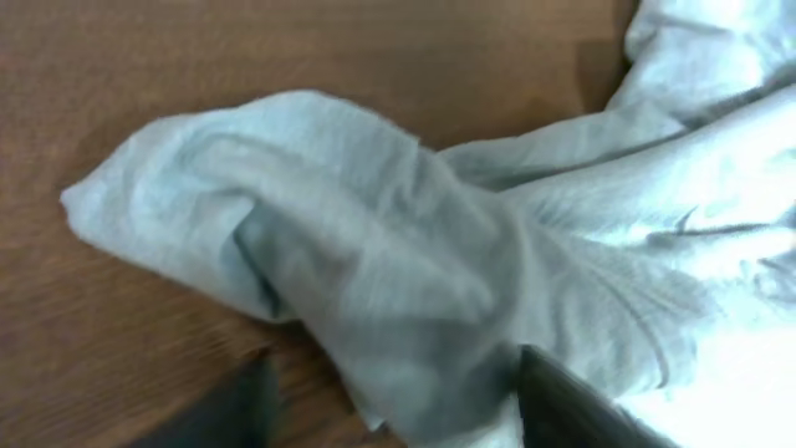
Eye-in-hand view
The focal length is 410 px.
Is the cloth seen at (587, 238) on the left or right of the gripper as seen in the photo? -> Right
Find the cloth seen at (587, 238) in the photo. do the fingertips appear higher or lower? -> Lower
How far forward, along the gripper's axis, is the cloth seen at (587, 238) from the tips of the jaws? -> About 67 mm
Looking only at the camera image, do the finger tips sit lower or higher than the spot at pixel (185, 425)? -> Higher
